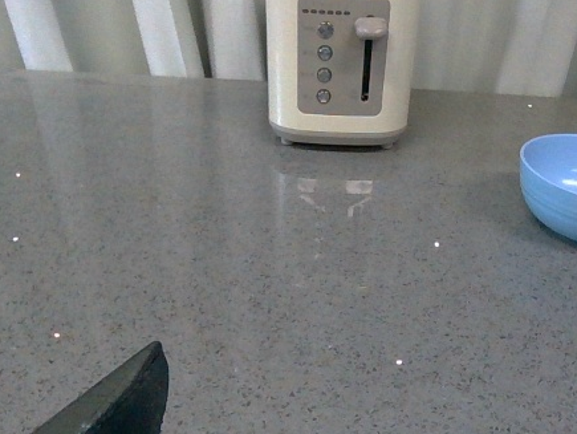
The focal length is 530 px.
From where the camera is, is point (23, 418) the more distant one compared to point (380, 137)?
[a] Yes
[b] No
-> b
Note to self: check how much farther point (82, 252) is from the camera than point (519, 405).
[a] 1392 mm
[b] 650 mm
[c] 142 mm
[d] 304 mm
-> c
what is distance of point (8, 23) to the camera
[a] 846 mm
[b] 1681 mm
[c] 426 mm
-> a
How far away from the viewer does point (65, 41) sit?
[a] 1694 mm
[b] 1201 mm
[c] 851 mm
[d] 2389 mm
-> c
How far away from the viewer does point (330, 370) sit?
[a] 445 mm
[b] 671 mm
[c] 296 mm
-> c
